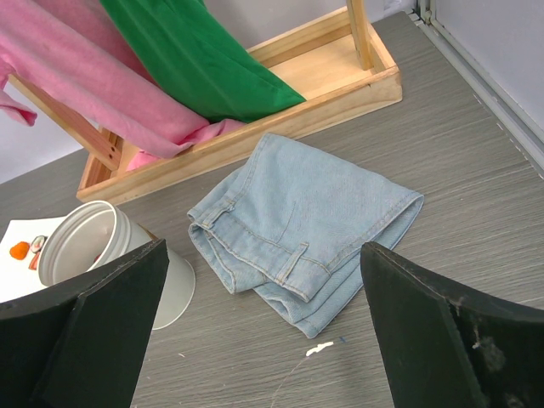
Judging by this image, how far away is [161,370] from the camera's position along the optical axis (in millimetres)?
403

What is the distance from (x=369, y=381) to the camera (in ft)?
1.038

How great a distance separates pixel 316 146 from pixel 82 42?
334 mm

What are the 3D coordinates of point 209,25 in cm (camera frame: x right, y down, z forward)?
(-6.8, -21.4, 38.9)

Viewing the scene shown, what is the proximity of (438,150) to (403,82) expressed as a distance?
0.151 meters

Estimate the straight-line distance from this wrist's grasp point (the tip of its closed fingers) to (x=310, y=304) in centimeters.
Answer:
22.3

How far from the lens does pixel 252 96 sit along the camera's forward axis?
47.6 cm

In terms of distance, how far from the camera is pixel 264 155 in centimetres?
48.8

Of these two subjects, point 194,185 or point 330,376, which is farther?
point 194,185

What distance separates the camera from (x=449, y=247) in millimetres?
355

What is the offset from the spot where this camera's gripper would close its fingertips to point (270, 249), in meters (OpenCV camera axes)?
(0.006, 0.033, 0.261)

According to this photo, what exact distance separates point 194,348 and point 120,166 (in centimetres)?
43.1

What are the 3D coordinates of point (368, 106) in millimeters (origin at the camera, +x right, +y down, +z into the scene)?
(150, -150, 494)

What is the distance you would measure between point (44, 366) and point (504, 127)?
1.629ft

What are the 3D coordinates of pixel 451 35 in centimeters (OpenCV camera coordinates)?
(32.2, -30.1, 57.7)

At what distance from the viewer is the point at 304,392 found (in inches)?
13.07

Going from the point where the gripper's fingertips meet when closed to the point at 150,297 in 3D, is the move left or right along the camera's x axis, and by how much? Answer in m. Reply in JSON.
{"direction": "left", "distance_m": 0.043}

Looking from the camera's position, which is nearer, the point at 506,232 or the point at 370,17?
the point at 506,232

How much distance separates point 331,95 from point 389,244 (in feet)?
0.766

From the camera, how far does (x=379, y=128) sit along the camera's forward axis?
47.9cm

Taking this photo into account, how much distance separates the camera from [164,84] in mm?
488

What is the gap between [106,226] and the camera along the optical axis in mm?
411

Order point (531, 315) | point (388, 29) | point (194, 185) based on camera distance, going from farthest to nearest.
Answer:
1. point (388, 29)
2. point (194, 185)
3. point (531, 315)

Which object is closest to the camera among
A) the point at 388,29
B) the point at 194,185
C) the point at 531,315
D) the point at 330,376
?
the point at 531,315

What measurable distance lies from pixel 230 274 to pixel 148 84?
0.972 ft

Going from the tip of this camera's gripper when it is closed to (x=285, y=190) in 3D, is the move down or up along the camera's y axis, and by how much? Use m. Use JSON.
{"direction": "up", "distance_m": 0.041}

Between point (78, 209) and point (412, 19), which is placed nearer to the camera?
point (78, 209)
